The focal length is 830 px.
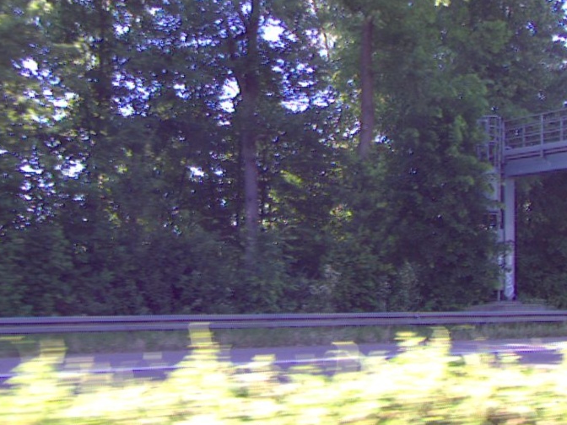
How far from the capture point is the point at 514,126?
32.2 m

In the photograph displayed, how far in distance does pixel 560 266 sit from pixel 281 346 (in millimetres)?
17173

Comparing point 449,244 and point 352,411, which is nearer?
point 352,411

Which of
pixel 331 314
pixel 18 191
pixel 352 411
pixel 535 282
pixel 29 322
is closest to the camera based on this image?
pixel 352 411

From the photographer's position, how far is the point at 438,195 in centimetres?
2850

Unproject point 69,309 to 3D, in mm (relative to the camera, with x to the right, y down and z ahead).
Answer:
(-5355, 2310, 20178)

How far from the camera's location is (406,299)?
95.2ft

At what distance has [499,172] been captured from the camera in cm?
2996

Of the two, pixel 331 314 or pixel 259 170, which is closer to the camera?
pixel 331 314

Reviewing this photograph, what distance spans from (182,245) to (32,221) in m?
4.15

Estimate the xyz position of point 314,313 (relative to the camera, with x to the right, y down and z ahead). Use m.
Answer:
(0.73, 2.49, 21.52)

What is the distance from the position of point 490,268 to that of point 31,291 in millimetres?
16132

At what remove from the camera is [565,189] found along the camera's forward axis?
36957 millimetres

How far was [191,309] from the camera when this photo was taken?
23.0 meters

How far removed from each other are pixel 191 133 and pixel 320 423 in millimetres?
25069

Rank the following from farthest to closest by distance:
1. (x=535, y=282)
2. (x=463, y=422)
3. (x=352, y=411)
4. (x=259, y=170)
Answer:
(x=535, y=282) > (x=259, y=170) > (x=463, y=422) > (x=352, y=411)

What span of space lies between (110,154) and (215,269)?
535 cm

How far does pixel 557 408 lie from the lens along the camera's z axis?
373 centimetres

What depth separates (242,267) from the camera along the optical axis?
24.2 meters

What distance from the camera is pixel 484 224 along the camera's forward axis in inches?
1140

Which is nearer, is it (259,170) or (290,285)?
(290,285)

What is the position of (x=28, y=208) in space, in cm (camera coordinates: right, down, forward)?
(-617, -11, 1947)

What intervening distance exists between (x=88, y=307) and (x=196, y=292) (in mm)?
3116
